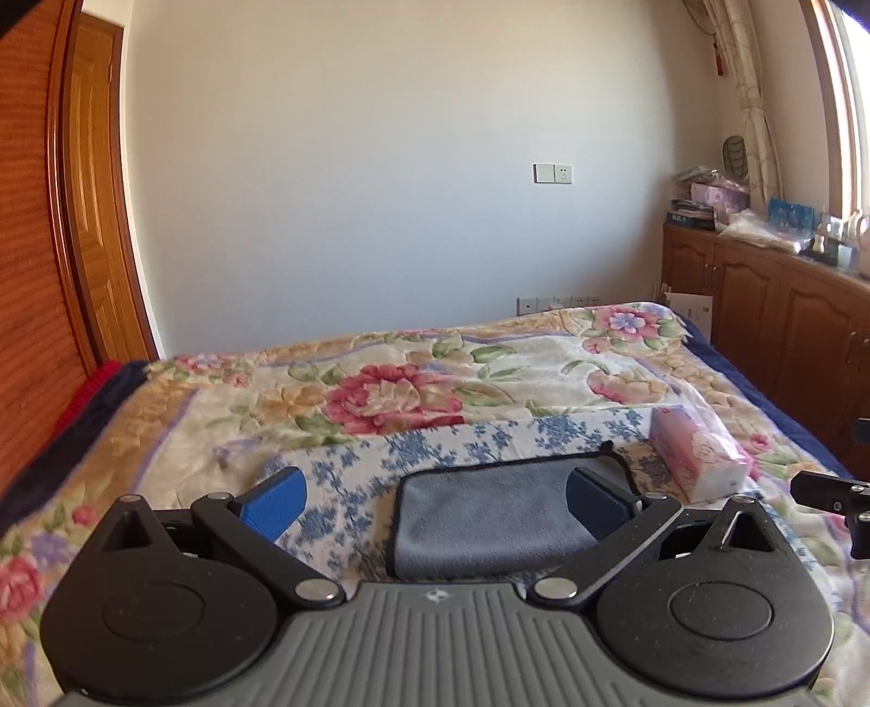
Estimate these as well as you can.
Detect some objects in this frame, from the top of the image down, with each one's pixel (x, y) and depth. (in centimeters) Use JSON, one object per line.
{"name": "white wall socket", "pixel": [563, 173], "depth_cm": 149.7}
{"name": "clear plastic bag", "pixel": [708, 175], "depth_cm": 127.8}
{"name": "purple box", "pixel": [725, 202], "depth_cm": 126.2}
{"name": "book", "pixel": [675, 218], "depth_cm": 151.6}
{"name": "wooden door", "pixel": [688, 257], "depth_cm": 147.6}
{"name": "wooden door", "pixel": [747, 284], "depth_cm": 113.5}
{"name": "white wall socket", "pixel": [564, 301], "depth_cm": 174.5}
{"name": "white wall socket", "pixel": [524, 305], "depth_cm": 174.0}
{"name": "pink tissue box", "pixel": [705, 467], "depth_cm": 38.9}
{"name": "gray cloth", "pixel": [507, 519], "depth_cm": 42.5}

